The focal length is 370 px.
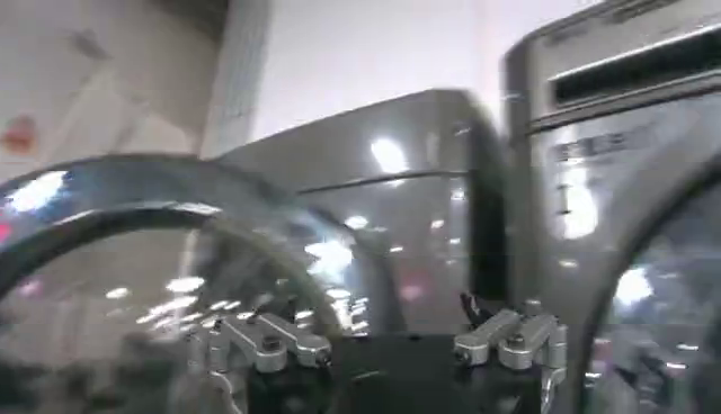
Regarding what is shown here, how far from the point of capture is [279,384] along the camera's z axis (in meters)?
0.122

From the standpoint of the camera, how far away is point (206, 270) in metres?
0.247

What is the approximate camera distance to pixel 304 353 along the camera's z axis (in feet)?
0.428
